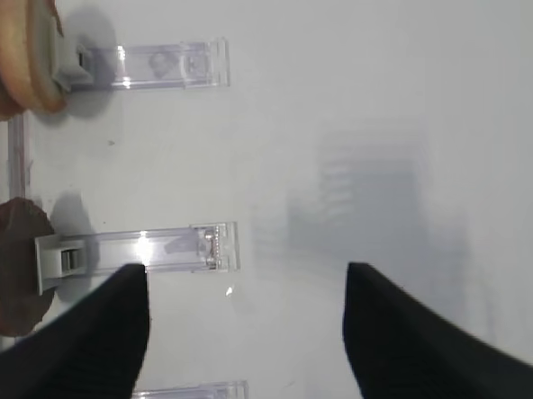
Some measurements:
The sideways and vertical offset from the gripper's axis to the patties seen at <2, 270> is 5.8 inches to the left and 2.7 inches down.
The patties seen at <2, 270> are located 8.2 inches from the end effector's fingertips.
